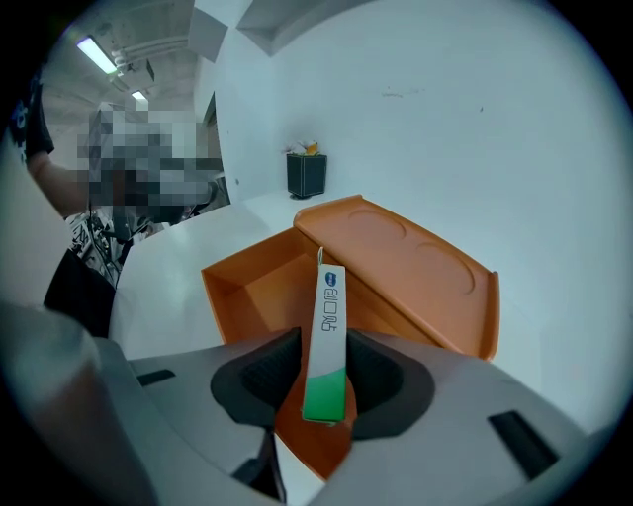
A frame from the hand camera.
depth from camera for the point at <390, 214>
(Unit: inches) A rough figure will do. Approximately 9 in
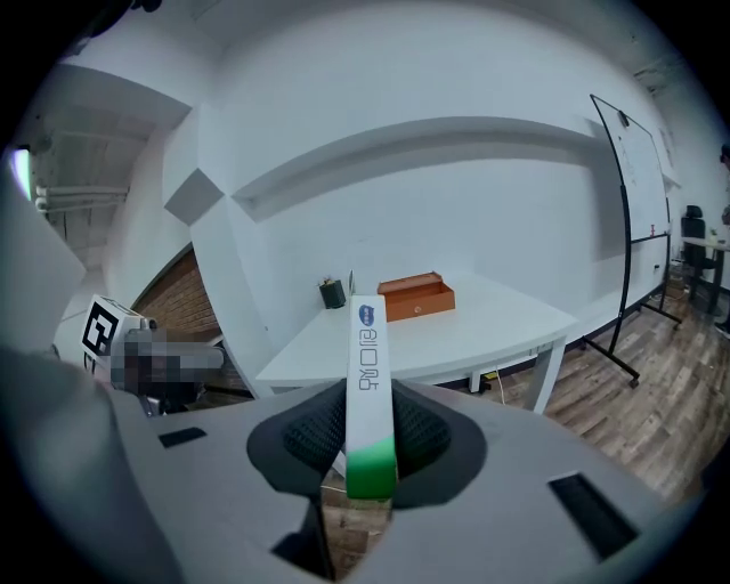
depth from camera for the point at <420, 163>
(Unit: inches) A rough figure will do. Approximately 30 in
